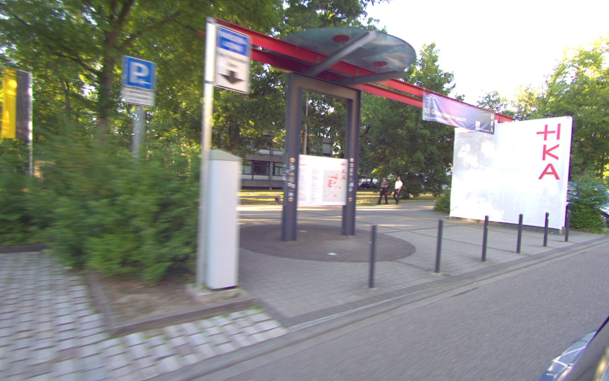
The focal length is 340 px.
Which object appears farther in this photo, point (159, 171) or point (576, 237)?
point (576, 237)

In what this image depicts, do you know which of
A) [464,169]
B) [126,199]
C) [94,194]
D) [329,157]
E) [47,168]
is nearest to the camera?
[126,199]

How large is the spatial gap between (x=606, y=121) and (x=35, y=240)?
3075cm

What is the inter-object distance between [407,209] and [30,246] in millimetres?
15351

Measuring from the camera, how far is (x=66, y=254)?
4713 mm

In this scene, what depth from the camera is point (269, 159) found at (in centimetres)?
5016

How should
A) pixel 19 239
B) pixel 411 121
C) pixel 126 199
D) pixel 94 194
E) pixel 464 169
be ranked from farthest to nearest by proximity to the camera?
pixel 411 121, pixel 464 169, pixel 19 239, pixel 94 194, pixel 126 199

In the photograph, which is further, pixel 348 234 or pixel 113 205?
pixel 348 234

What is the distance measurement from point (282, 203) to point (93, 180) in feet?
14.1

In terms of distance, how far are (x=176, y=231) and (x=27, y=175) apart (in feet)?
11.3

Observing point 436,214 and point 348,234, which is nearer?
point 348,234

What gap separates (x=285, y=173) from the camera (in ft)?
26.4

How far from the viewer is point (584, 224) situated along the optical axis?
520 inches

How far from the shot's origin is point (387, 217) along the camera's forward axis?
13388 mm

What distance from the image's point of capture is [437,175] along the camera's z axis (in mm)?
28193

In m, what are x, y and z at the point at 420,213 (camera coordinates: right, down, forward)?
(5.22, 1.00, 15.50)

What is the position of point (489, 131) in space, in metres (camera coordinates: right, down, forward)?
(7.45, -2.29, 14.01)

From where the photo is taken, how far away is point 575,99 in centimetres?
2235

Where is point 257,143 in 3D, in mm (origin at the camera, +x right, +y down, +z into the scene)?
(-2835, -2753, 20385)

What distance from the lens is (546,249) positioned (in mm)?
8687

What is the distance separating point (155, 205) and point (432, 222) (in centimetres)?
1063

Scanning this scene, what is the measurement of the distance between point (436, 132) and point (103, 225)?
25662 millimetres

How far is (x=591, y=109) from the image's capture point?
81.4 ft
